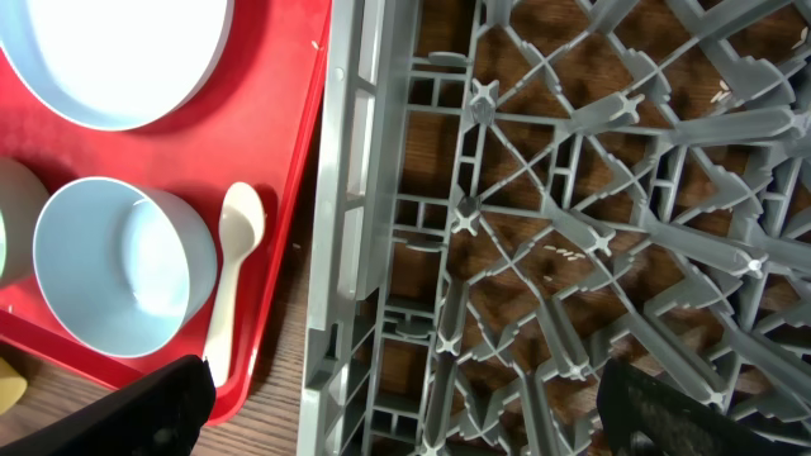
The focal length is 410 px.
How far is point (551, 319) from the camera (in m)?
0.203
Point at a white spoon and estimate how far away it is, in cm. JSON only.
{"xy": [241, 217], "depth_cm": 27.7}
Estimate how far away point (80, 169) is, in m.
0.308
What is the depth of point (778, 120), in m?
0.138
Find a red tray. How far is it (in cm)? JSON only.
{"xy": [232, 138], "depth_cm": 27.8}
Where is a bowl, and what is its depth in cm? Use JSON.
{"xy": [124, 255], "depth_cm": 30.7}
